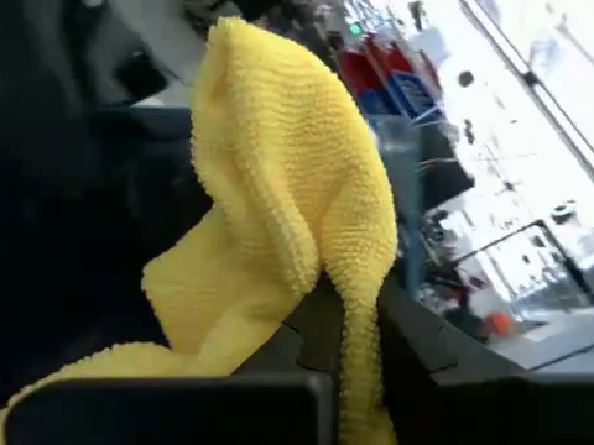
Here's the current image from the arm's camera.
Input: Camera-to-point [276, 93] range?
(A) 5.2cm (B) 27.0cm (C) 9.0cm (D) 15.6cm
Output: (C) 9.0cm
Input: Depth to point [337, 204], please.
(A) 9.3cm (B) 5.1cm
Output: (A) 9.3cm
Input: Find the real distance, not the image one, between point [337, 204] and point [353, 296].
(A) 4.6cm (B) 2.1cm (C) 1.0cm
Output: (B) 2.1cm
